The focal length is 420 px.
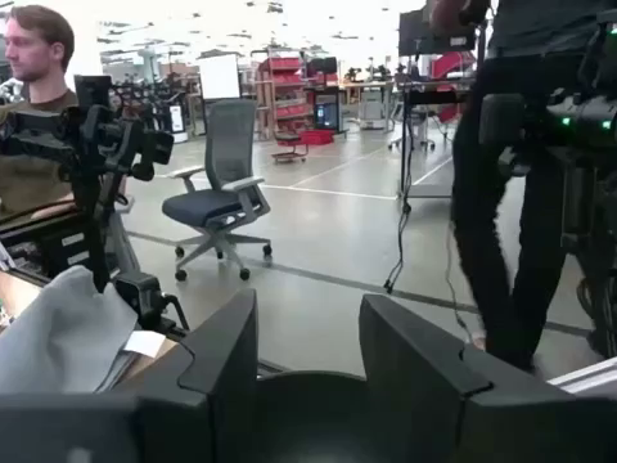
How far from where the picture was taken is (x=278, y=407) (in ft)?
0.83

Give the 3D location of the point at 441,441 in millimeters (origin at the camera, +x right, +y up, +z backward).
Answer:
(21, -33, -67)

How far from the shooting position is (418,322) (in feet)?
0.28

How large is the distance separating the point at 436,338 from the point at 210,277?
2.23 m

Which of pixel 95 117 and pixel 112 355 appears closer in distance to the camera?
pixel 112 355

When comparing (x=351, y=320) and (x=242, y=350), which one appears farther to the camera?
(x=351, y=320)

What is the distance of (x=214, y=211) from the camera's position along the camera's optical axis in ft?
7.18

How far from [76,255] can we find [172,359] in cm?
86.8

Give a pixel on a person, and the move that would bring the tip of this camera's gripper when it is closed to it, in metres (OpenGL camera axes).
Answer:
(44,190), offset (-0.661, 0.122, -0.873)

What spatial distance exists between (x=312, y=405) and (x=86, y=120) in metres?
0.64

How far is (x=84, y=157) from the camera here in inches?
31.72

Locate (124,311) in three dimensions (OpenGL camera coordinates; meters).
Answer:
(-0.194, -0.084, -0.420)

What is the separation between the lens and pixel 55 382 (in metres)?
0.33

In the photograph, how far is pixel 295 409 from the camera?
0.25 meters

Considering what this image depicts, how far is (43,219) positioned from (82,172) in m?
0.12

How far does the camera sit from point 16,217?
781mm

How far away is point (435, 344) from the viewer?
77 millimetres

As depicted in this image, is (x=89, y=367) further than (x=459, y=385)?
Yes
